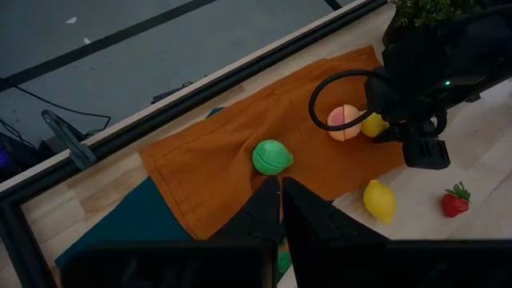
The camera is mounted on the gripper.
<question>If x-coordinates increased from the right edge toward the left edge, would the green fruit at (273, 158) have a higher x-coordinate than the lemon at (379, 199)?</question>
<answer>Yes</answer>
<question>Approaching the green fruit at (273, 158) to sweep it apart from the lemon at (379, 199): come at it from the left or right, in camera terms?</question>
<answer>Right</answer>
